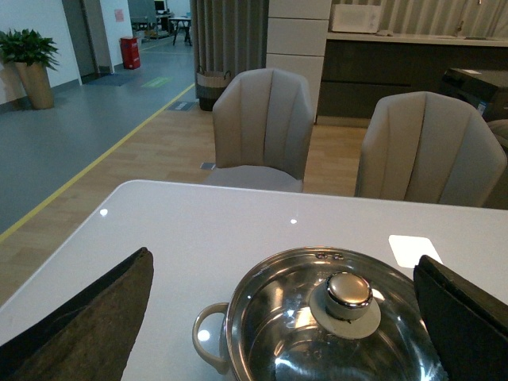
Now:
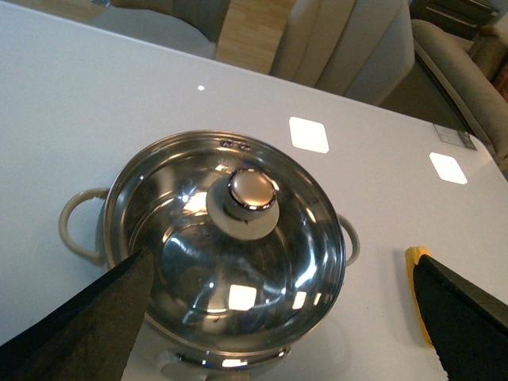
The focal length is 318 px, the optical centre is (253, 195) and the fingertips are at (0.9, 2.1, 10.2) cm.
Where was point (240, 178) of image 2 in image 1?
[336, 280]
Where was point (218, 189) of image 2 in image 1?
[319, 293]
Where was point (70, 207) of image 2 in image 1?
[200, 319]
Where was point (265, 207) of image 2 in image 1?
[364, 304]
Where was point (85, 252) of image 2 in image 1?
[212, 358]
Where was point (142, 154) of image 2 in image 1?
[252, 272]
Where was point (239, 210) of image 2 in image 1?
[340, 309]
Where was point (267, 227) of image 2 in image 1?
[371, 326]
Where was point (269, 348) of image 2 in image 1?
out of view
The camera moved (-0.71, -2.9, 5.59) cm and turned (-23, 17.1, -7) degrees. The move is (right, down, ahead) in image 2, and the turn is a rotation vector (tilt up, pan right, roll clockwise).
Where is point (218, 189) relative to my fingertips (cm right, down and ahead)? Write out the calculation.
In image 1: (319, 293)
Lens distortion: small
Without the rotation = (319, 293) rotated by (23, -17.1, 7) degrees = (217, 162)
Disparity in y = 162 - 189 = -27 px
Pixels from centre = 162 - 195 = -33 px
Depth = (focal length · move down - pixels from centre · move ahead) / disparity = (318 · (-2.9) - (-33) · 5.59) / (-27) = (-922.2 - (-184.47)) / (-27) = -737.73 / (-27) = 27.3 cm
Right of the camera = (x - centre x) · depth / focal length = (218 - 253) · 27.3 / 318 = -3.0 cm
Down from the camera = (y - centre y) · depth / focal length = (189 - 195) · 27.3 / 318 = -0.5 cm
Offset = (right, down, depth) - fingertips = (-3.0, -0.5, 27.3) - (0.9, 2.1, 10.2) = (-3.9, -2.6, 17.1) cm
Is that point where the fingertips would close? no
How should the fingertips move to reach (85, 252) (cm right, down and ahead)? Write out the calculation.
In image 1: (212, 358)
Lens distortion: small
Without the rotation = (212, 358) rotated by (23, -17.1, 7) degrees = (106, 213)
Disparity in y = 213 - 252 = -39 px
Pixels from centre = 213 - 195 = 18 px
Depth = (focal length · move down - pixels from centre · move ahead) / disparity = (318 · (-2.9) - 18 · 5.59) / (-39) = (-922.2 - 100.62) / (-39) = -1022.82 / (-39) = 26.2 cm
Right of the camera ≈ -14.0 cm
Down from the camera ≈ 4.8 cm
Offset = (right, down, depth) - fingertips = (-14.0, 4.8, 26.2) - (0.9, 2.1, 10.2) = (-14.9, 2.7, 16.0) cm
Is that point where the fingertips would close? no
